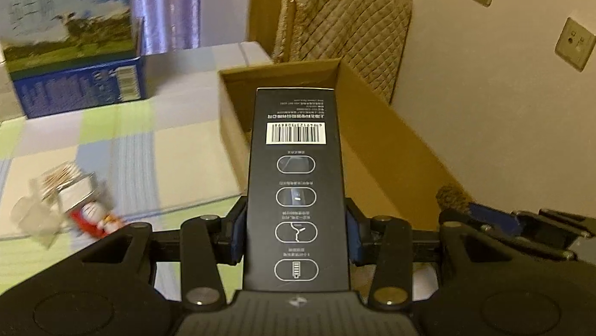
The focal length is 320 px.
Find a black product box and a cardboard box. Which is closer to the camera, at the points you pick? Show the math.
Black product box: at (295, 207), depth ~ 12.9 cm
Cardboard box: at (61, 11), depth ~ 40.6 cm
Compare the depths: 12.9 < 40.6
Closer: black product box
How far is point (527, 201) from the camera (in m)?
0.652
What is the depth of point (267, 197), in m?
0.131
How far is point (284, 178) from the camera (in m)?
0.137
